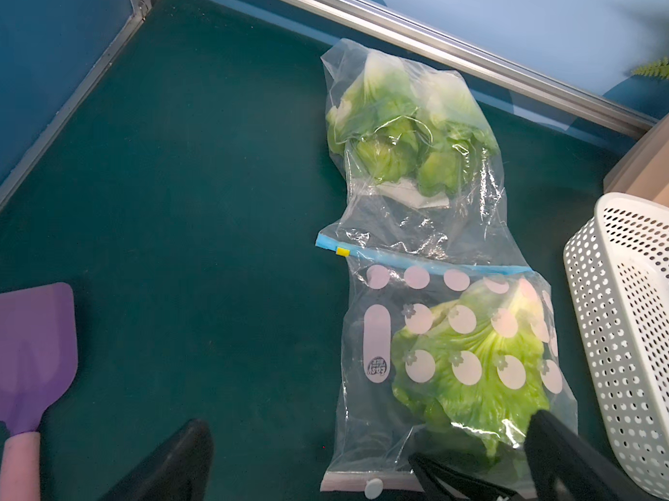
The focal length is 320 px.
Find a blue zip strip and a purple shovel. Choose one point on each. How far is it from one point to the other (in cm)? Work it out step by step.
Blue zip strip: pixel (379, 256), depth ≈ 33.5 cm
Purple shovel: pixel (11, 347), depth ≈ 24.1 cm
Offset in the image plane ≈ 28.4 cm
Depth offset = 33.5 − 24.1 = 9.4 cm
Distance = √(offset in the image plane² + depth offset²) = √(28.4² + 9.4²) = 29.9 cm
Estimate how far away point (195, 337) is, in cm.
28.3
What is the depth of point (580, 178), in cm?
56.7
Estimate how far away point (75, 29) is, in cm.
38.0
